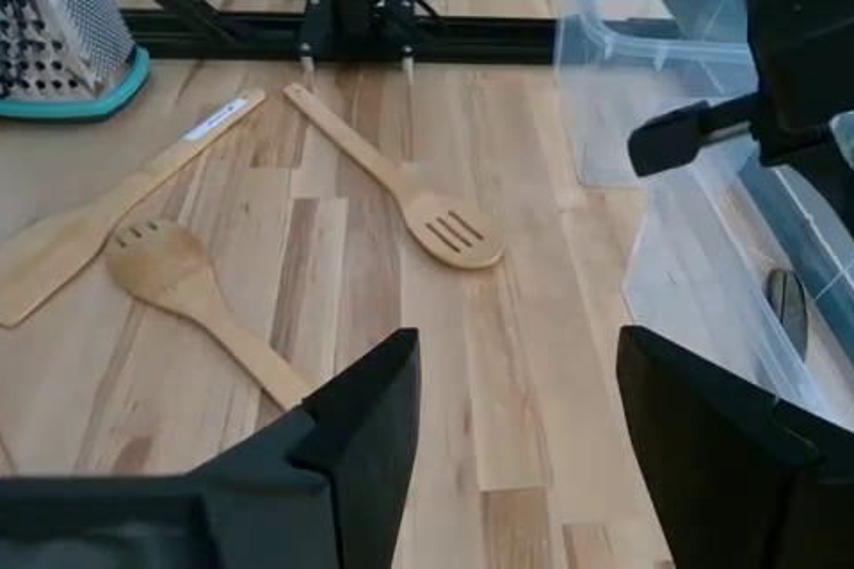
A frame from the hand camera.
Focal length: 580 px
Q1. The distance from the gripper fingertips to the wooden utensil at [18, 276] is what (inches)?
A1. 17.5 in.

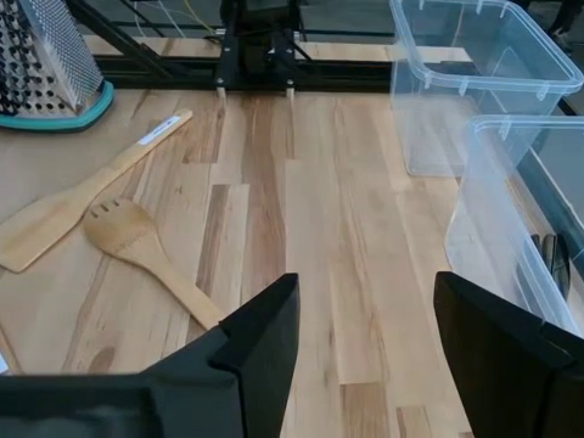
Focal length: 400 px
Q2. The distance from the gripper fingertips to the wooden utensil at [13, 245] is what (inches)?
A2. 17.5 in.

